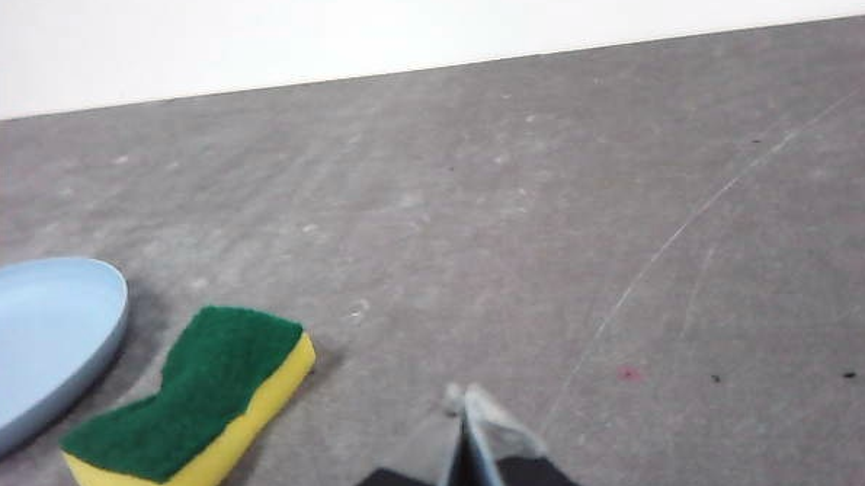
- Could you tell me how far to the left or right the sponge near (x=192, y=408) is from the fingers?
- 11.8 cm to the left
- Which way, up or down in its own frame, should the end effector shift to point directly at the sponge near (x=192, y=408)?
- down
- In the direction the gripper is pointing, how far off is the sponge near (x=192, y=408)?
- about 13.1 cm
